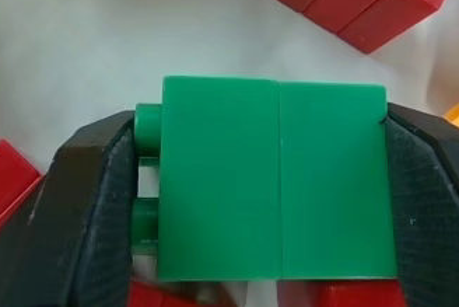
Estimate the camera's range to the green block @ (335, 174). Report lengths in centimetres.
9.3 centimetres
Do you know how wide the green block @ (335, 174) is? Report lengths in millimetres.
18 millimetres
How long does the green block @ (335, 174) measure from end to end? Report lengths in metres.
0.032 metres
